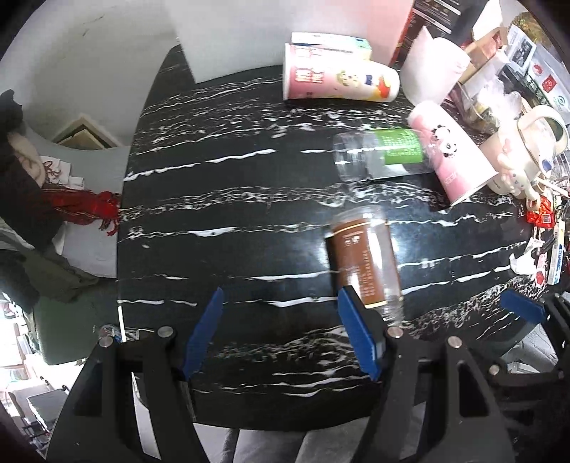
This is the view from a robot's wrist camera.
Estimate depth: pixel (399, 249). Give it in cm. The depth is 24.0 cm.
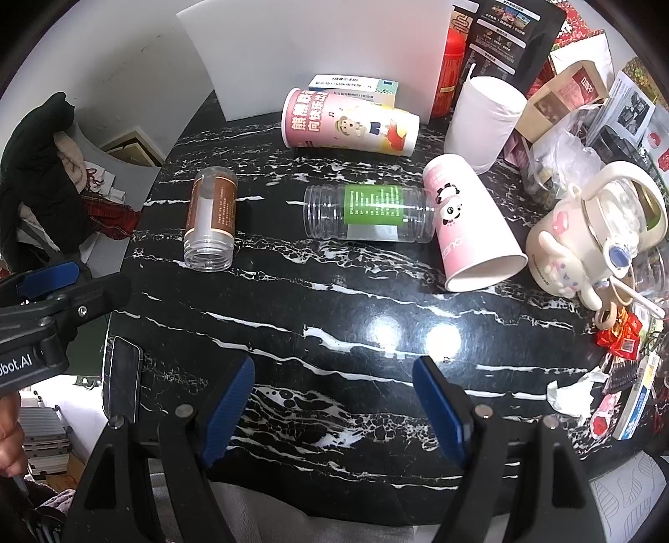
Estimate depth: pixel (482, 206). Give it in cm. The depth is 20.0 cm.
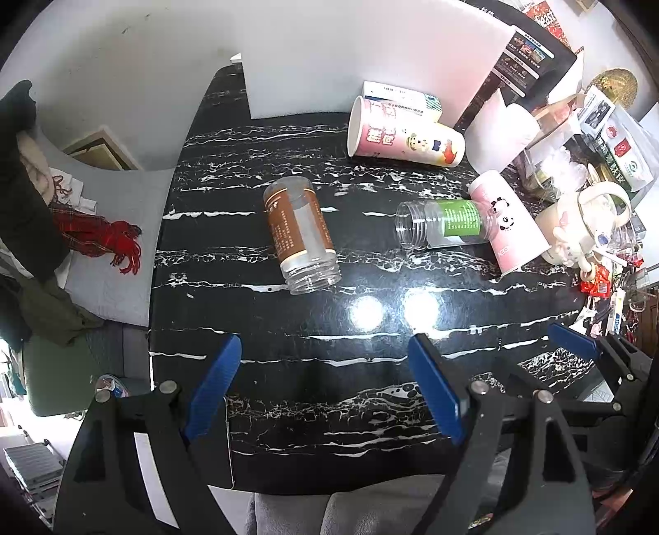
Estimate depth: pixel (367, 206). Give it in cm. The depth is 32.6 cm.
